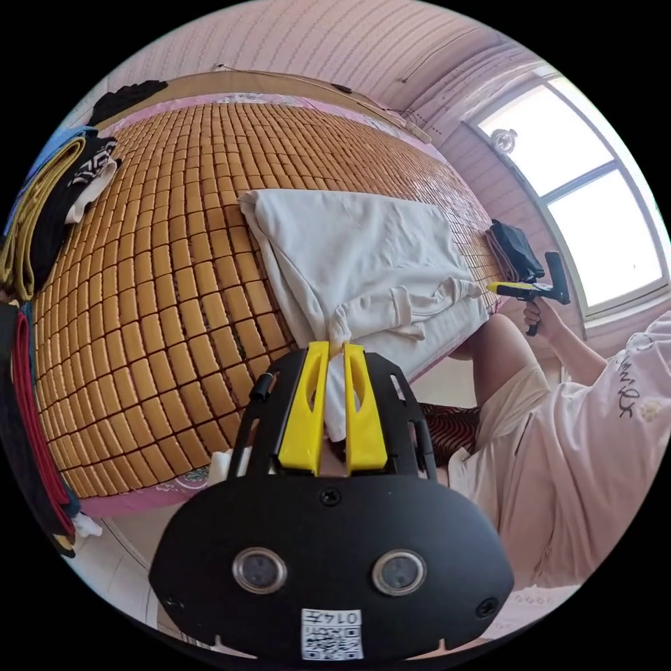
The spot at (x=188, y=479) — depth? Answer in centimetres. No need to be exact.
Approximately 14 cm.
Depth order question: does the spot at (x=268, y=273) come after the spot at (x=399, y=266) going away from the camera?
No.
Judging by depth only, is the spot at (x=282, y=416) nearer to the viewer than the spot at (x=396, y=331)?
Yes.
Determine whether the spot at (x=242, y=241) is positioned at a distance of less than 30 cm from the camera.
Yes.
What is the direct line distance between the spot at (x=258, y=352) and the spot at (x=282, y=416)? Answer in centimetres. No need to be exact.
Approximately 13 cm.
Does the spot at (x=258, y=352) fall at a range of less than 46 cm from the camera?
Yes.
